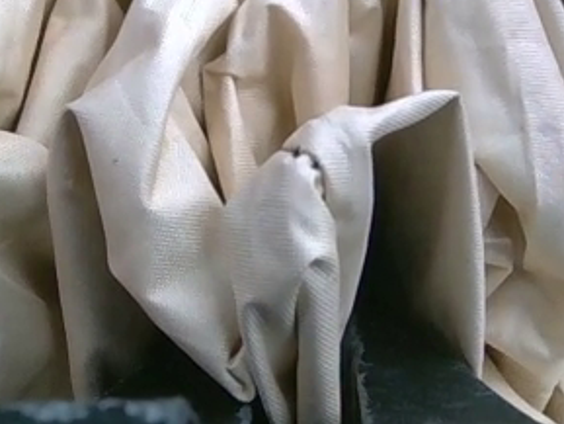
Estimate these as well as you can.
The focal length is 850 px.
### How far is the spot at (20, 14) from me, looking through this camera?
3.5 in

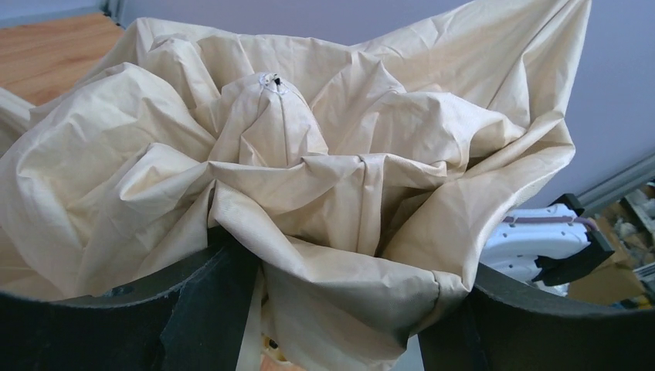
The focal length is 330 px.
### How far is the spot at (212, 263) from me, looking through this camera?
3.7 in

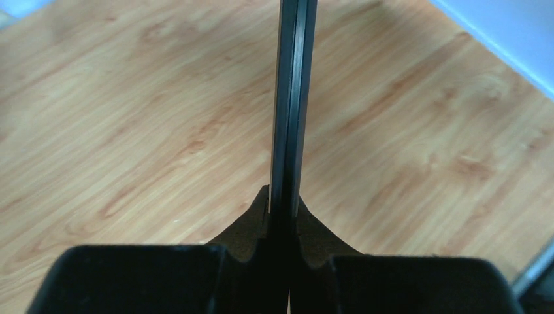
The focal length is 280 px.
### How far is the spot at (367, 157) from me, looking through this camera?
14.1 in

